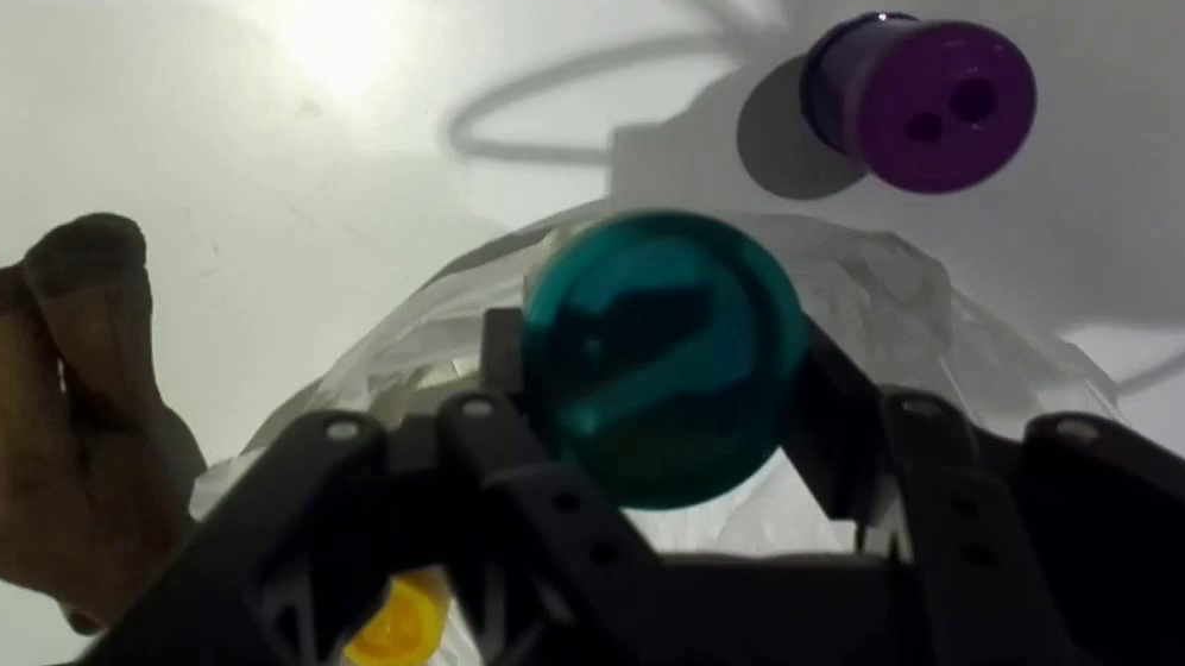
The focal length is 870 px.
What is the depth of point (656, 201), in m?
0.296
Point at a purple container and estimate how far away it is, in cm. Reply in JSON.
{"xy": [915, 85], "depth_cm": 22.1}
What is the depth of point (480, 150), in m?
0.296
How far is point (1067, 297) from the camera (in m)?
0.295
